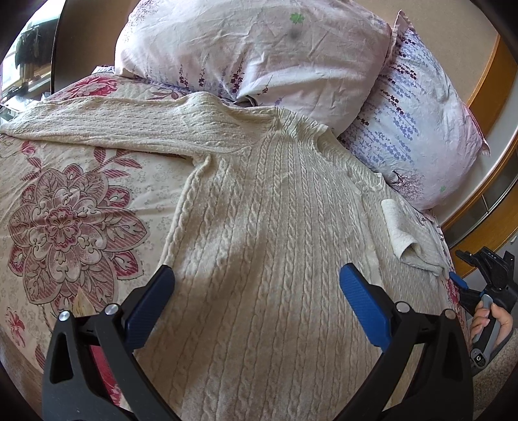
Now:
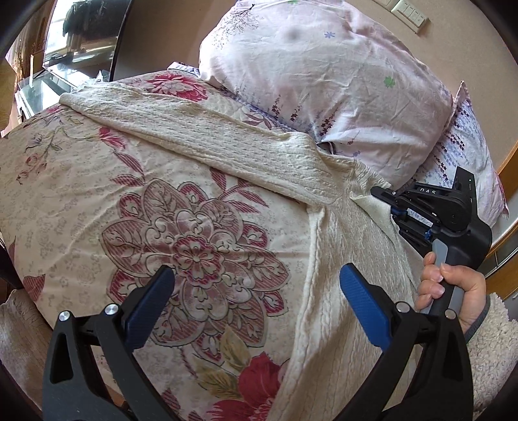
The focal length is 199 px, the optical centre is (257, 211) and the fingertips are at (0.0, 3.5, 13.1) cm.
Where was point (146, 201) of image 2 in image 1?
[38, 188]
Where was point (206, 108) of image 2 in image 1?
[108, 98]
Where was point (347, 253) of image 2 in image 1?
[242, 201]
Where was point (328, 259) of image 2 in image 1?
[204, 210]
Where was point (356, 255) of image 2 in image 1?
[261, 204]
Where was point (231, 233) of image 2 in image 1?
[94, 198]
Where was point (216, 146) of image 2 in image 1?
[105, 127]
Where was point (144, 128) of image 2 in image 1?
[49, 131]
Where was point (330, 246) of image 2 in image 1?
[210, 195]
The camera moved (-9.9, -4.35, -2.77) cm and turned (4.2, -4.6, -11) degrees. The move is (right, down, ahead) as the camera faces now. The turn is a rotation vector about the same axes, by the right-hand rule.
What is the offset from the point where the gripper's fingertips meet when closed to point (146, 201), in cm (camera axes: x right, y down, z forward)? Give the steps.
Match in image 1: (38, 188)
Lens distortion: too large to triangulate
Depth by eye ≈ 14.0 cm
Right of the camera ≈ -8.8 cm
Down from the camera ≈ -0.8 cm
Offset = (right, down, depth) − fingertips = (-8.8, -0.8, 14.0) − (0.0, 3.5, 13.1) = (-8.8, -4.3, 0.9) cm
If I closed now, would that point be between the fingertips? no
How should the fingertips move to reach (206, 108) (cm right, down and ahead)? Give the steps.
Match in image 1: (108, 98)
Lens distortion: too large to triangulate
Depth by eye ≈ 25.2 cm
Right of the camera ≈ -7.5 cm
Down from the camera ≈ -15.0 cm
Offset = (right, down, depth) − fingertips = (-7.5, -15.0, 25.2) − (0.0, 3.5, 13.1) = (-7.5, -18.5, 12.1) cm
If I closed now, would that point be between the fingertips? no
